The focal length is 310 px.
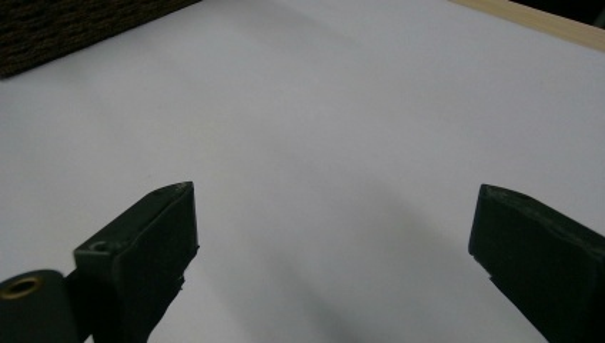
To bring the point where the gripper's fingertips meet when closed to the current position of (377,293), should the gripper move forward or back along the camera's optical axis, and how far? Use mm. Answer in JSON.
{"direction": "forward", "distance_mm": 54}

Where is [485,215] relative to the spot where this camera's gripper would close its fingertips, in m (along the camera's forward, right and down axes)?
(-0.027, 0.042, 0.006)

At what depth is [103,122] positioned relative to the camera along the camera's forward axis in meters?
0.255

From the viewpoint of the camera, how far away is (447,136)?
0.233 metres

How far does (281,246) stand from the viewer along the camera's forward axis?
0.185 meters

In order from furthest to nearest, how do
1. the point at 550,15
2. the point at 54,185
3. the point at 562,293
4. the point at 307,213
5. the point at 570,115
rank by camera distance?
the point at 550,15 → the point at 570,115 → the point at 54,185 → the point at 307,213 → the point at 562,293

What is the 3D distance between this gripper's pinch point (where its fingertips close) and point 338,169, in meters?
0.107

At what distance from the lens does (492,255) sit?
0.275ft

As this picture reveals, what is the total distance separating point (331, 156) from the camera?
0.738 ft

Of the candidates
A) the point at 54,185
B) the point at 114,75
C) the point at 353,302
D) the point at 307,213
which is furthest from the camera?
the point at 114,75

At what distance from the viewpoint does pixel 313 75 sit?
0.931ft

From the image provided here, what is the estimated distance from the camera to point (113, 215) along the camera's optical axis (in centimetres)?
20.2

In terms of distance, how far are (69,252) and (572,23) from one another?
0.544 metres

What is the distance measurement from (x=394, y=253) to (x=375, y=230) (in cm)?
1.7

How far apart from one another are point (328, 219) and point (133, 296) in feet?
0.467

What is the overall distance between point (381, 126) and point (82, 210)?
0.220m

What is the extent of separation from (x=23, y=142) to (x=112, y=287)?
266mm

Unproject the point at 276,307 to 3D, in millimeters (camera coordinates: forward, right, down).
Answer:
(164, -14, 72)

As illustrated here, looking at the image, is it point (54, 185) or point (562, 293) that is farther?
point (54, 185)

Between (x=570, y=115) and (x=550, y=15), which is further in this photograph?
(x=550, y=15)

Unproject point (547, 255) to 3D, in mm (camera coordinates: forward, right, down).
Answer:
(69, 55, 19)

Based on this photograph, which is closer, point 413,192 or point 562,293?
point 562,293

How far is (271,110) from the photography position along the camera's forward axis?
10.09 inches

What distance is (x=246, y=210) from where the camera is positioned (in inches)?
7.88

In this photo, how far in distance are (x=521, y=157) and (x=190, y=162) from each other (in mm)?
237

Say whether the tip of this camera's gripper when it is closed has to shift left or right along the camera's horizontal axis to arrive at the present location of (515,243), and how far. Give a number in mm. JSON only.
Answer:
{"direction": "right", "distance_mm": 44}

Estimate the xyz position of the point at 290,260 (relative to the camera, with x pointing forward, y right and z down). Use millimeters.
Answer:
(179, -7, 52)
